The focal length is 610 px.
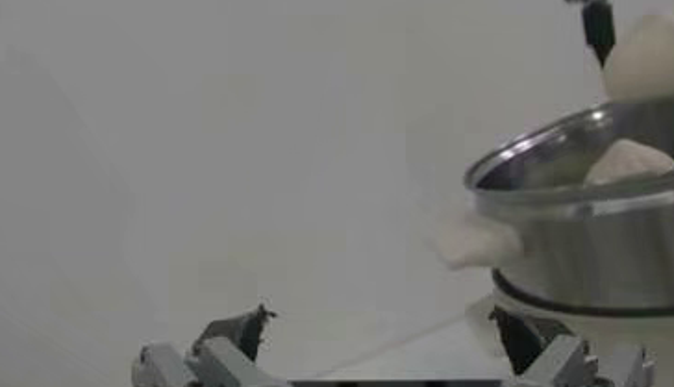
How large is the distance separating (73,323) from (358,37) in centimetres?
44.3

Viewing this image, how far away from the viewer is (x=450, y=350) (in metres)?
0.676

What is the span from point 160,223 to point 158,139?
0.298ft

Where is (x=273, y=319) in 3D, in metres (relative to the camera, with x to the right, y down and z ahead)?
(-0.074, 0.146, 0.712)

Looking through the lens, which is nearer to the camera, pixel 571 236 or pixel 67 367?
pixel 571 236

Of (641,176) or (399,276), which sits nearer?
(641,176)

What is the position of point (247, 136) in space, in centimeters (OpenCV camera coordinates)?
(-9.9, -6.3, 67.6)

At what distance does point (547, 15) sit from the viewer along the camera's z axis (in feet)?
2.377

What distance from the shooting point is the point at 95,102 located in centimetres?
64.0

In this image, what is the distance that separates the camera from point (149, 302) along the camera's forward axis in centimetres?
68.2

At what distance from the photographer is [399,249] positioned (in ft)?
2.390

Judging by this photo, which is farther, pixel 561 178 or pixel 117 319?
pixel 117 319

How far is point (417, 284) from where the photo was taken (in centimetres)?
73.9

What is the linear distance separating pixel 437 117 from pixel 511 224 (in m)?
0.403

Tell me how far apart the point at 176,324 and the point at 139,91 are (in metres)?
0.261

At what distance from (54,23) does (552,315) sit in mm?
556

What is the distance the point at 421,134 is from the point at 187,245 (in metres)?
0.295

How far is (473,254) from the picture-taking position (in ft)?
1.113

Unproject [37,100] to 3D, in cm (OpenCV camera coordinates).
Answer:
(-30.8, -9.5, 62.9)

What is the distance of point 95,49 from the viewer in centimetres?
63.3

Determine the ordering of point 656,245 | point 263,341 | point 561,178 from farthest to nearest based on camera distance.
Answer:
1. point 263,341
2. point 561,178
3. point 656,245

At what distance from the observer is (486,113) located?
0.726 m

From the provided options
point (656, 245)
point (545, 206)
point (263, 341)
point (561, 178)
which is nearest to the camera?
point (656, 245)
